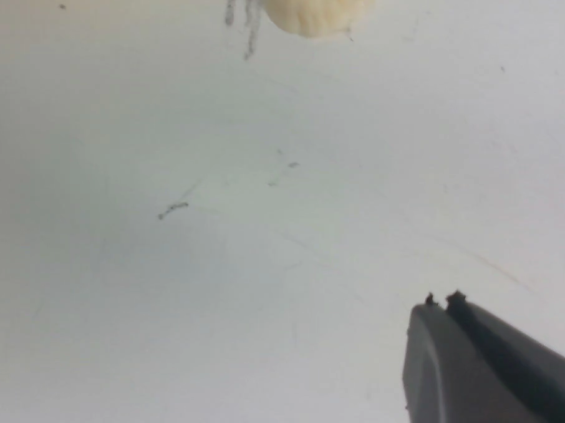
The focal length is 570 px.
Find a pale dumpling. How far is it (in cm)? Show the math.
Position in the image: (316, 3)
Endpoints: (264, 6), (368, 6)
Size in the image = 368 − 264 = 104 px
Actual size ≈ 4.8 cm
Depth = focal length × actual size ÷ size in the image = 570 × 4.8 ÷ 104 = 26.3 cm
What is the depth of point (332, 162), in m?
0.247
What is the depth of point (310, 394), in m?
0.231
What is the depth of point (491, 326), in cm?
10.3
